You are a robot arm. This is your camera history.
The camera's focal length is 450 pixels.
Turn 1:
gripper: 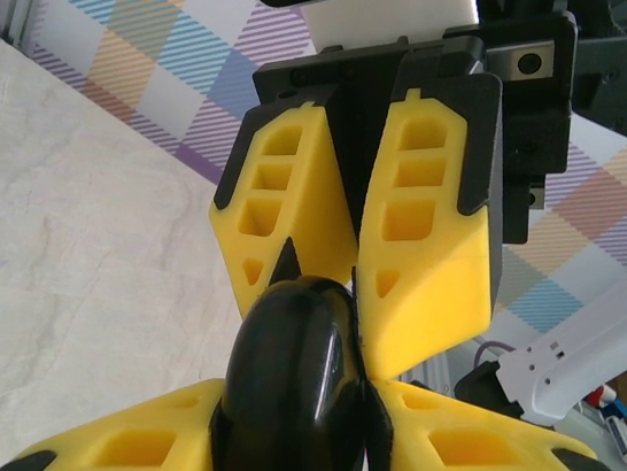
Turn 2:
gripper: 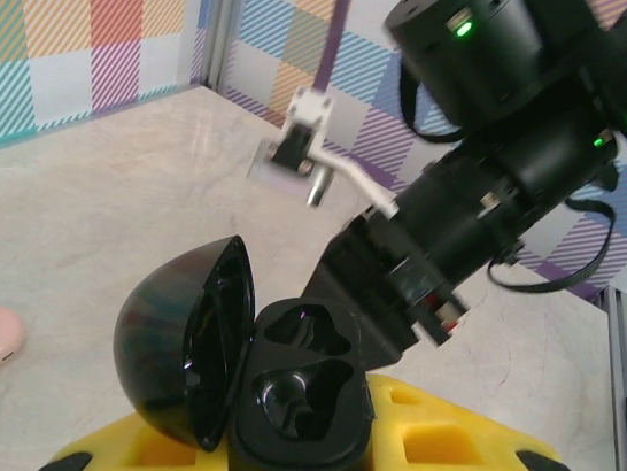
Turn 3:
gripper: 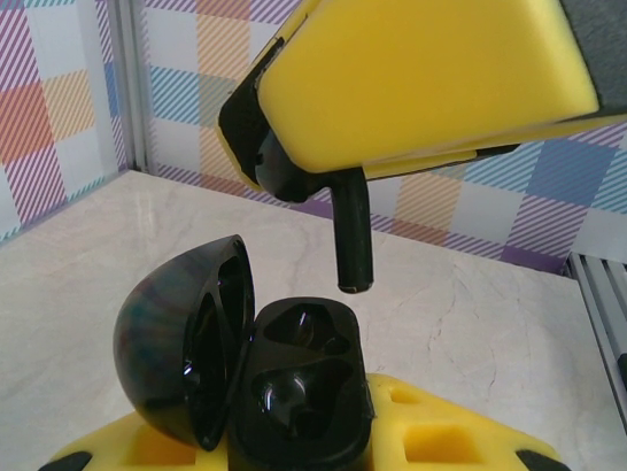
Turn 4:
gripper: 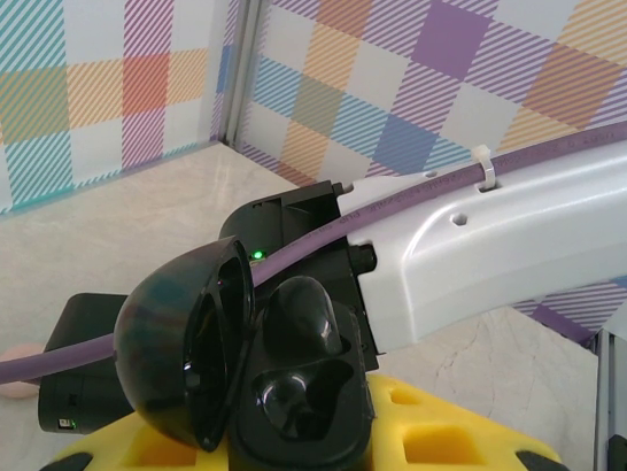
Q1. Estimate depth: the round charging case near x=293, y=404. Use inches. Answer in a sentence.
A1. That's 2.7 in.

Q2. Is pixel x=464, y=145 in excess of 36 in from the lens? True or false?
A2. False.

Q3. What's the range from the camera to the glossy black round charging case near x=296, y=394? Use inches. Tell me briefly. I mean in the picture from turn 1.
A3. Close to 2.6 in.

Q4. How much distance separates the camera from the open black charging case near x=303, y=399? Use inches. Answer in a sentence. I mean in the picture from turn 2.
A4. The open black charging case near x=303, y=399 sits about 2.8 in away.

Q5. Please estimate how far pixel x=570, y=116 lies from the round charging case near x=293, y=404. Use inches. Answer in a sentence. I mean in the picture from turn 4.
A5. It's about 26.7 in.

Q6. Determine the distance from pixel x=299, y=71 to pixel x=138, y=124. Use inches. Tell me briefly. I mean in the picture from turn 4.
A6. Straight line: 11.5 in.

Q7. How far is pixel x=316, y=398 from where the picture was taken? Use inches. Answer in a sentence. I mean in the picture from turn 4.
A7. It's about 2.8 in away.

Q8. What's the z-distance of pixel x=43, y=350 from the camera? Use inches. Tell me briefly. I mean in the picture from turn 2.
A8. Approximately 13.3 in.

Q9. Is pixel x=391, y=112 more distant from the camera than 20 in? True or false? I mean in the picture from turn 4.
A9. True.

